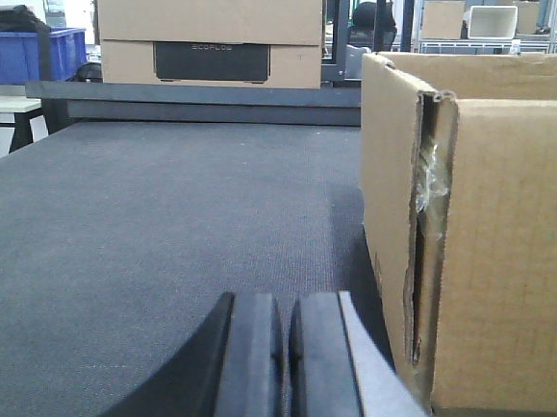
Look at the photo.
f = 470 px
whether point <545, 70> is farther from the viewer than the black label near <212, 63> No
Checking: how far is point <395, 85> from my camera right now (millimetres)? 267 mm
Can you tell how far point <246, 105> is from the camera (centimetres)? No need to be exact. 105 cm
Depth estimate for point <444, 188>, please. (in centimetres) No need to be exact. 21 cm
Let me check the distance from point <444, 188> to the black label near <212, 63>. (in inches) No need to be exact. 36 in
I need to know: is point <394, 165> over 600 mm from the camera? No
